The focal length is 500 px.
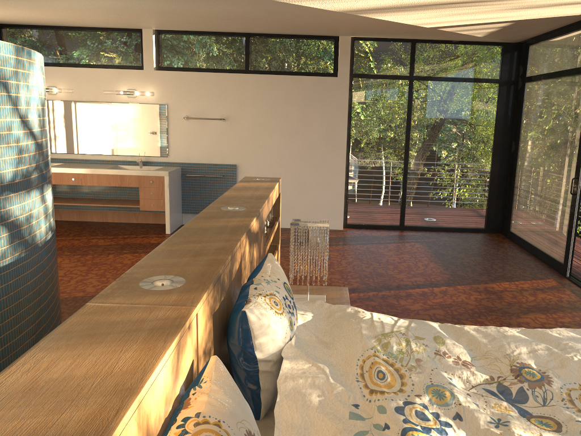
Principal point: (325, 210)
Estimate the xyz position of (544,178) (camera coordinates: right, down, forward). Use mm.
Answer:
(2427, -354, 5561)

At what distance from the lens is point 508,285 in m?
4.69

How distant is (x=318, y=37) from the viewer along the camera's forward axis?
249 inches

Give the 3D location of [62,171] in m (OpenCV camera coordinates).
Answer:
(-3.15, -0.46, 6.01)

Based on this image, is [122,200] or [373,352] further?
[122,200]

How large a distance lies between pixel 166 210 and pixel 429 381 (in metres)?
5.00

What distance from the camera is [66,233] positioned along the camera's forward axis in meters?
6.01

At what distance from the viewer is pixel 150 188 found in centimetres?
605

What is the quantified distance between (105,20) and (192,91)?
1.75 metres

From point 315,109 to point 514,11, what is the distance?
307cm

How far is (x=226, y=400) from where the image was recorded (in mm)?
1242

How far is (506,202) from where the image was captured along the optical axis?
6.75m

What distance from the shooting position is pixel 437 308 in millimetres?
4064

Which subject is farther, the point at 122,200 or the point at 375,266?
the point at 122,200

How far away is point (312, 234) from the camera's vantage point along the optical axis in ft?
10.1

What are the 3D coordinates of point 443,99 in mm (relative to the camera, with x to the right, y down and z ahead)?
(1530, -1437, 6506)

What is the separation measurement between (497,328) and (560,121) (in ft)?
12.2

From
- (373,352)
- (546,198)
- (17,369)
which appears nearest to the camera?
(17,369)

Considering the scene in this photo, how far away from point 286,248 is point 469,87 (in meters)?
3.17

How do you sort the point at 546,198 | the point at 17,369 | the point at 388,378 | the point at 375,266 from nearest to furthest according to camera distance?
the point at 17,369
the point at 388,378
the point at 375,266
the point at 546,198

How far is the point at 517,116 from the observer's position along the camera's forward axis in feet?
21.2

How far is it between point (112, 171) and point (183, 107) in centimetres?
119
